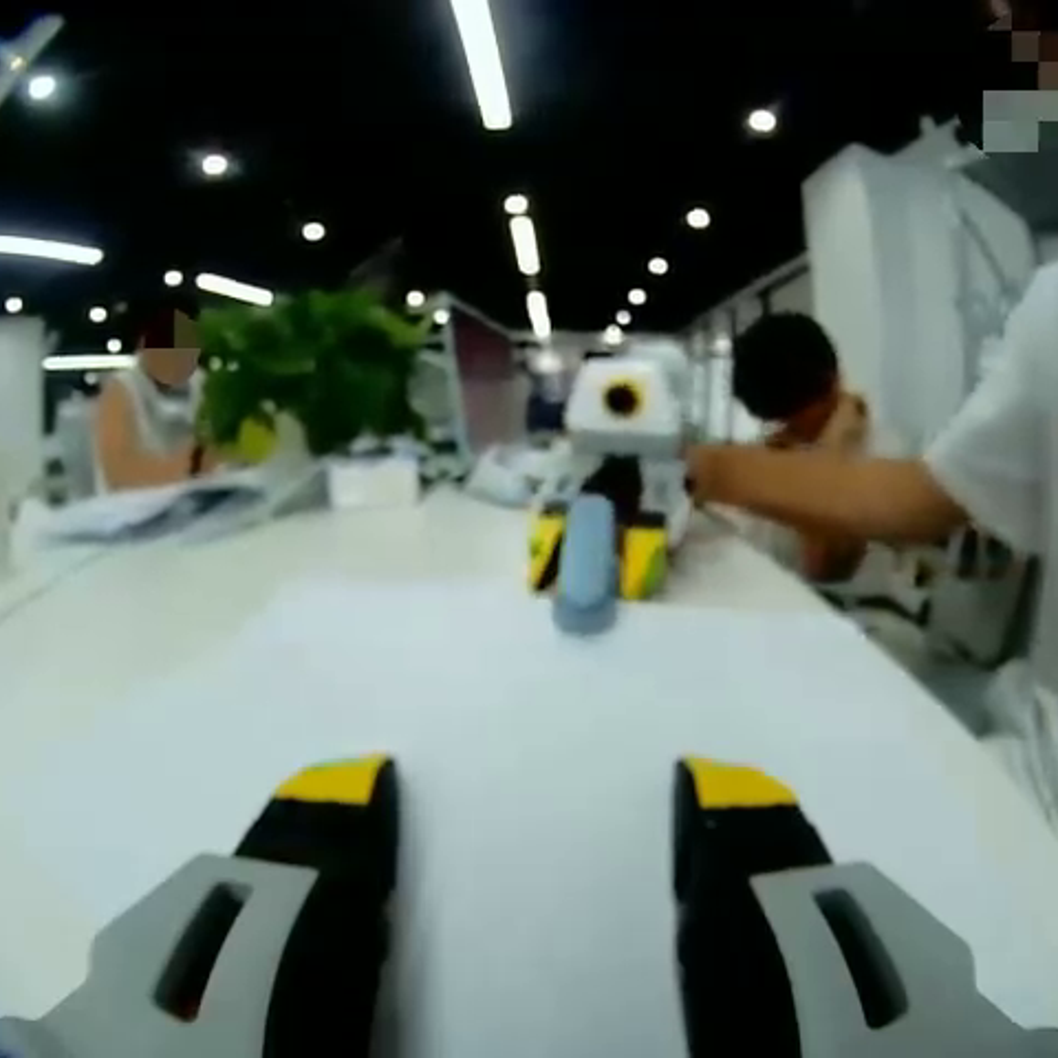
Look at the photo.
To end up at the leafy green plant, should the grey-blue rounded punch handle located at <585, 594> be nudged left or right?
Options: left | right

left

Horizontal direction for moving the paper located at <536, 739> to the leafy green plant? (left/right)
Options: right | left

left

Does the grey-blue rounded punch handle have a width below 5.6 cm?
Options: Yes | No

Yes

